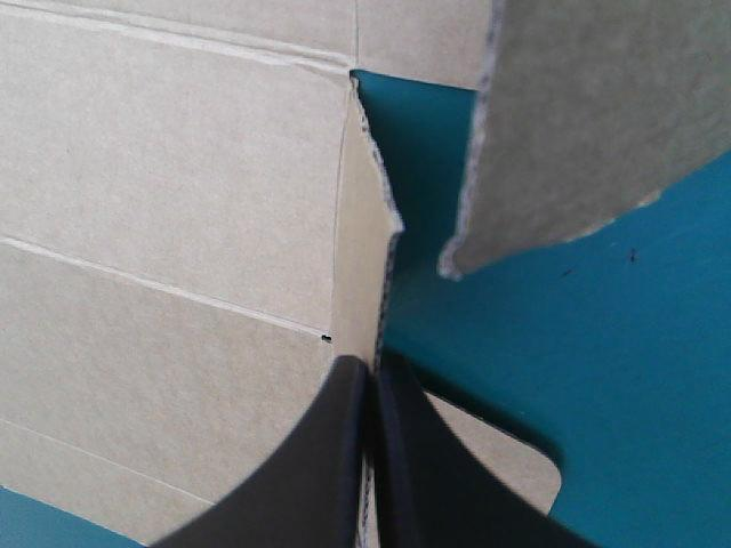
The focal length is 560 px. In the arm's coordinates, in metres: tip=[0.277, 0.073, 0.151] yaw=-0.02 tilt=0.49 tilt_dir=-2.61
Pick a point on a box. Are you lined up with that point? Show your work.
Box: pixel (173, 206)
Going straight down, the gripper lands at: (462, 236)
Gap right in the image: about -0.112 m
Gap up in the image: about -0.016 m (as if seen from straight overhead; perspective puts the point's pixel above the landing spot)
Image right, in the arm's axes = (cos(yaw), sin(yaw)) = (cos(-0.02), sin(-0.02)) = (1.000, -0.020)
Image up, in the arm's axes = (-sin(yaw), cos(yaw)) = (0.020, 1.000)
Move = gap right * image right + gap up * image up = -0.112 * (1.000, -0.020) + (-0.016) * (0.020, 1.000) = (-0.112, -0.014) m
New position = tip + move = (0.277, 0.073) + (-0.112, -0.014) = (0.165, 0.059) m
Distance to move = sqrt((-0.112)^2 + (-0.014)^2) = 0.113 m
Lined up (within 0.02 m)? 0.113 >= 0.02, so no
